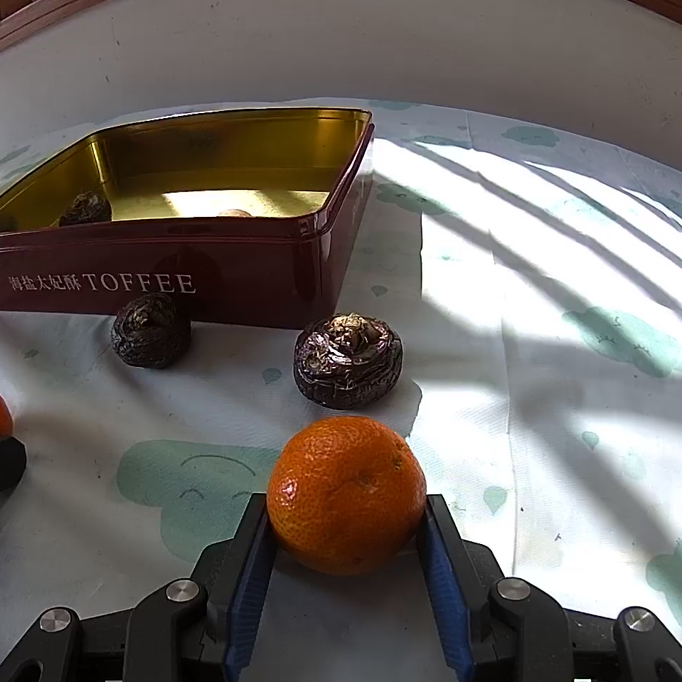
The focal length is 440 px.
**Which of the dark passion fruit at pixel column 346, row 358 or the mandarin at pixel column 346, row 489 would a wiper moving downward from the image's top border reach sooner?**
the dark passion fruit

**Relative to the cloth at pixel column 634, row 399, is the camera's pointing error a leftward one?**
yes

